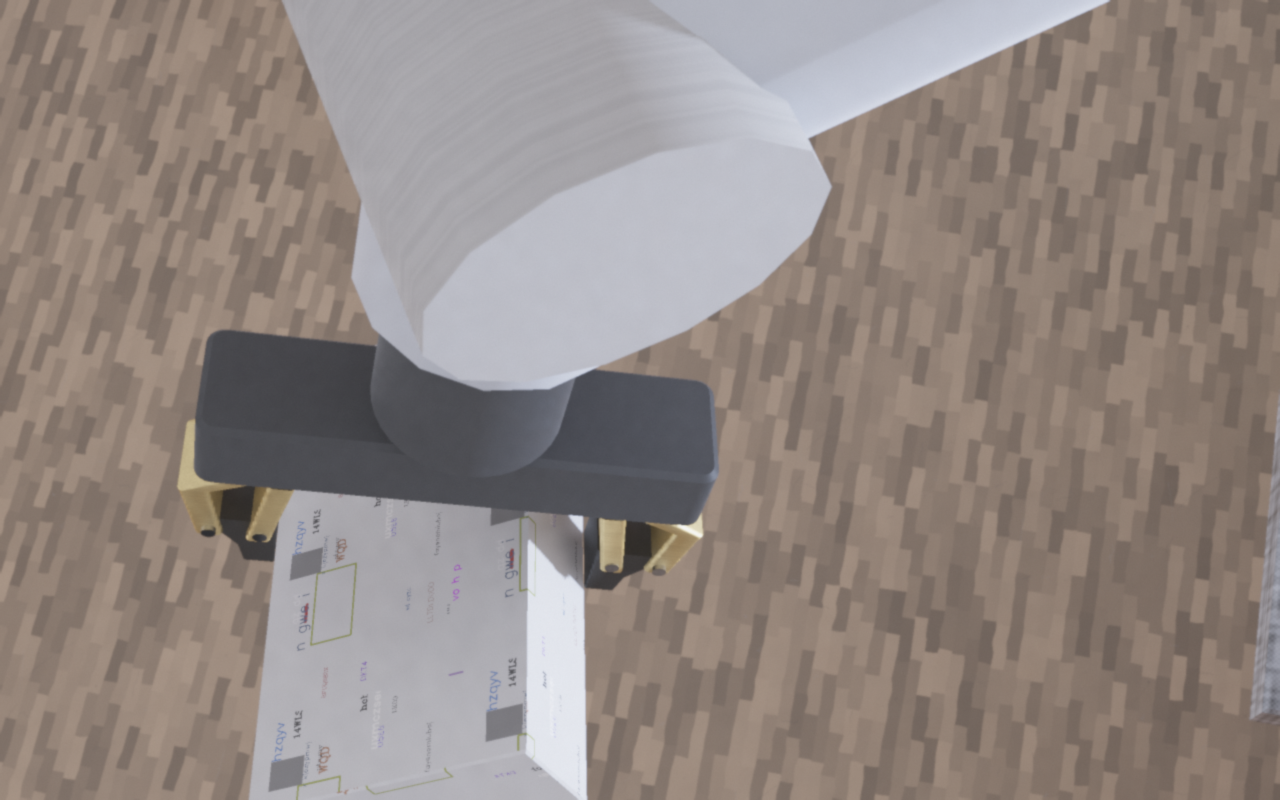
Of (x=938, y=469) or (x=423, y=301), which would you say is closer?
(x=423, y=301)

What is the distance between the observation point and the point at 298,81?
2.11 m

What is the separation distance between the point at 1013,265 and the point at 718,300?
5.184ft

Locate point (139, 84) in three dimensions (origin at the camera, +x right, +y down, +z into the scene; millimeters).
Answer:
(-603, -380, 2126)

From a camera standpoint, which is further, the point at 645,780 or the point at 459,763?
the point at 645,780

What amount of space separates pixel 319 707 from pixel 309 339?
114mm

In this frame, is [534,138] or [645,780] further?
[645,780]

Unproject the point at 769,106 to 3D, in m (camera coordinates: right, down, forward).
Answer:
(0.027, -0.060, 0.363)

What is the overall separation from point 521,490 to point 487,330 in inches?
4.97

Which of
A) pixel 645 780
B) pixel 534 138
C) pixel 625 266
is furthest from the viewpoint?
pixel 645 780

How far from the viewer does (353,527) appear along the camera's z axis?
565 mm

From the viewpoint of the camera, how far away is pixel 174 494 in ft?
6.40

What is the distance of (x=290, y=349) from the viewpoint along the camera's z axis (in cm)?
49.6

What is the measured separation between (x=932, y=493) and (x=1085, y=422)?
0.18 m

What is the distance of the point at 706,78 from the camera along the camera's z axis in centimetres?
35.3

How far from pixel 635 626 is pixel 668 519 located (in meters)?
1.35

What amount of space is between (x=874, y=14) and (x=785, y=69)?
21 millimetres

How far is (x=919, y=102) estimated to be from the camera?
2.02 m

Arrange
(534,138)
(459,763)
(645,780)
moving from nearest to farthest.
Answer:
(534,138)
(459,763)
(645,780)

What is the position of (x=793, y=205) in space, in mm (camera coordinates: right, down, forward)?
(34, -43, 387)

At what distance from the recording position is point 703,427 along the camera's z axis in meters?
0.51

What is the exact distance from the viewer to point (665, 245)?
0.38 metres

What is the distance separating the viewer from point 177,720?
1.87 m
